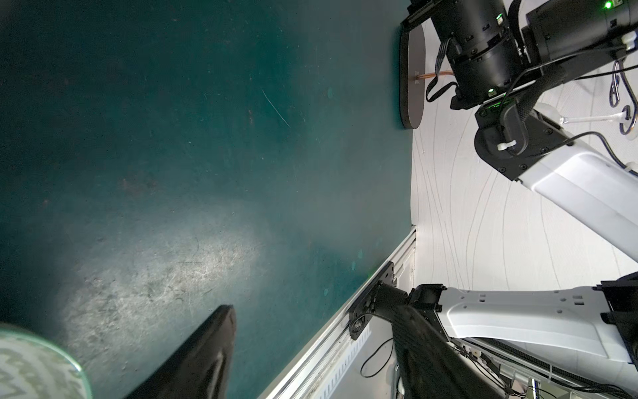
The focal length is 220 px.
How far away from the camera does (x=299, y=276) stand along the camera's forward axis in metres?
0.299

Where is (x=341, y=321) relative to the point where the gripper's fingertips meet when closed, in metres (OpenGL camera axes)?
(0.045, -0.162, -0.301)

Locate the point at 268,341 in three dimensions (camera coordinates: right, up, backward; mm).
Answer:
(-56, -166, -268)

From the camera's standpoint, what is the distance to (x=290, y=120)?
10.23 inches

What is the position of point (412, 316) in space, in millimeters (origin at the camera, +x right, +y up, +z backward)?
(38, -45, -87)

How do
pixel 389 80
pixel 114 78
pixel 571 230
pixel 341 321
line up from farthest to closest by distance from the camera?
pixel 571 230 > pixel 389 80 > pixel 341 321 > pixel 114 78

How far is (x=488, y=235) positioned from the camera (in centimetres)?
59.2

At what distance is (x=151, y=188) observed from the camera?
16.3 centimetres

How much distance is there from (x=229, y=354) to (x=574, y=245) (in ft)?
2.451

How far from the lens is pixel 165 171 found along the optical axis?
169 mm

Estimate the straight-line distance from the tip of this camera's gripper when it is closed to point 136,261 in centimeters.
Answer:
14.5

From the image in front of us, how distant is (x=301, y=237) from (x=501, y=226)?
0.568 meters

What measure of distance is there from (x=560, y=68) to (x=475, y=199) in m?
0.461

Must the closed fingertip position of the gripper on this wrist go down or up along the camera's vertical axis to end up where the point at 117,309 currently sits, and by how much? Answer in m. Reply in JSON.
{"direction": "down", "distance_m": 0.025}

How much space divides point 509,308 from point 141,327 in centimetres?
45.4

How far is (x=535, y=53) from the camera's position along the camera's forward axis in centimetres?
20.3

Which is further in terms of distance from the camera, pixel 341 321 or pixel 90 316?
pixel 341 321

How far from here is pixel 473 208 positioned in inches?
23.53

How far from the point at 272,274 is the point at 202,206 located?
115mm

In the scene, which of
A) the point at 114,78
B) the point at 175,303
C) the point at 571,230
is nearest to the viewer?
the point at 114,78

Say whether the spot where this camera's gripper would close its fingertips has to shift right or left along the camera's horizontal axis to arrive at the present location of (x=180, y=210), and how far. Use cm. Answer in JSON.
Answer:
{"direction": "left", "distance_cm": 10.9}

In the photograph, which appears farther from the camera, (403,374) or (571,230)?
(571,230)

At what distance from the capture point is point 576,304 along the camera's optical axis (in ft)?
0.974

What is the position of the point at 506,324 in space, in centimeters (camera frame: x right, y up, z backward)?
(27.9, -17.9, -32.6)

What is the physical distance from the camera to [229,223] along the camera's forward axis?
0.702 feet

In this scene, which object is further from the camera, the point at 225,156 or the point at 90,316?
the point at 225,156

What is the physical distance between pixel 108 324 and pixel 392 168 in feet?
1.621
